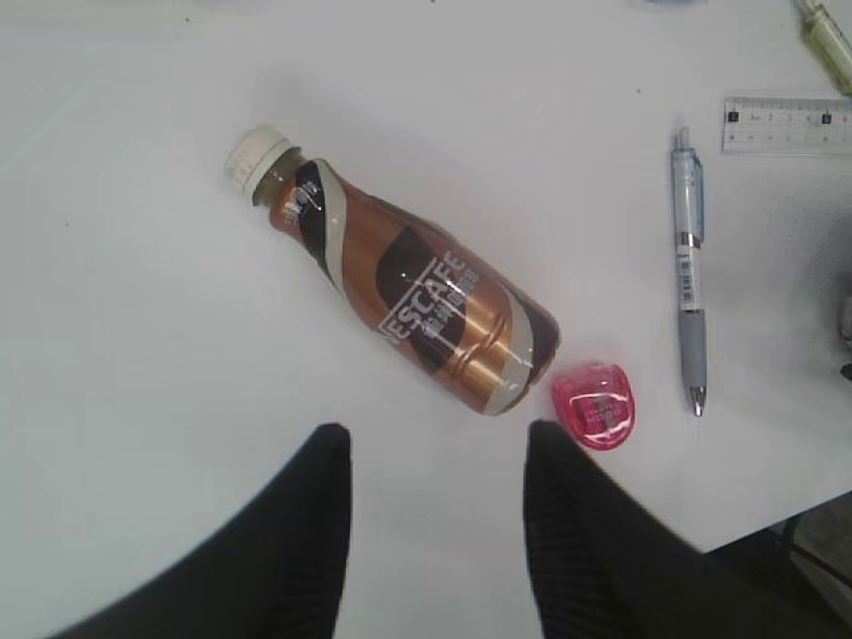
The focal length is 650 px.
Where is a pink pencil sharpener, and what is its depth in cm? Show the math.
Location: (595, 406)
Edges: (584, 364), (606, 450)
Span in the image = sqrt((606 - 584)^2 + (450 - 364)^2) = 89 px
True span: about 4.3 cm
Distance = focal length * true span / span in the image = 650 * 4.3 / 89 = 31.4 cm
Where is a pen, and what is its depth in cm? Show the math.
Location: (688, 285)
Edges: (685, 128), (691, 406)
Span in the image = sqrt((691 - 685)^2 + (406 - 128)^2) = 278 px
True span: about 14.5 cm
Distance = focal length * true span / span in the image = 650 * 14.5 / 278 = 33.9 cm
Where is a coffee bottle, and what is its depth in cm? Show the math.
Location: (401, 300)
Edges: (239, 143), (535, 381)
Span in the image = sqrt((535 - 239)^2 + (381 - 143)^2) = 380 px
True span: about 16.4 cm
Distance = focal length * true span / span in the image = 650 * 16.4 / 380 = 28.1 cm
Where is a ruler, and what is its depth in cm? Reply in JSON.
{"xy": [788, 123], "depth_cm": 34.8}
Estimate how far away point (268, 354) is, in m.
0.325
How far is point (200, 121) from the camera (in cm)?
32.0
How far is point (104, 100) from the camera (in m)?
0.315
